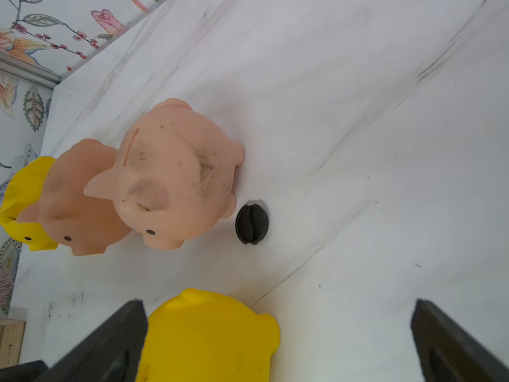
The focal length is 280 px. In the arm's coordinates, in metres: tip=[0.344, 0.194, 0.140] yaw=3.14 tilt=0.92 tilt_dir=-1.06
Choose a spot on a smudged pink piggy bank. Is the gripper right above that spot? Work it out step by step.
Smudged pink piggy bank: pixel (168, 183)
Spot straight below the gripper: (374, 287)
Error right in the image ≈ -0.122 m
Error up in the image ≈ 0.068 m
Image right, in the arm's axes = (cos(yaw), sin(yaw)) = (cos(3.14), sin(3.14)) = (-1.000, 0.002)
Image up, in the arm's axes = (-sin(yaw), cos(yaw)) = (-0.002, -1.000)
Move = error right × image right + error up × image up = -0.122 × (-1.000, 0.002) + 0.068 × (-0.002, -1.000) = (0.122, -0.068) m
New position = tip + move = (0.344, 0.194) + (0.122, -0.068) = (0.466, 0.126) m
Distance to move = √(0.122² + (-0.068)²) = 0.140 m
Lined up (within 0.02 m)? 0.140 ≥ 0.02, so no
